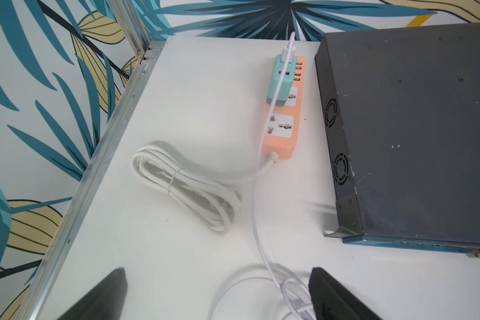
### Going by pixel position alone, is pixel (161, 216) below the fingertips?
No.

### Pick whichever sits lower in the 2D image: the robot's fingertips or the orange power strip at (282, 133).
The robot's fingertips are lower in the 2D image.

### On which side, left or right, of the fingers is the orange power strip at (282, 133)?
From what I can see, right.

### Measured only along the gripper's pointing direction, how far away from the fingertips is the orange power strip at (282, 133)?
The orange power strip at (282, 133): 18.2cm.

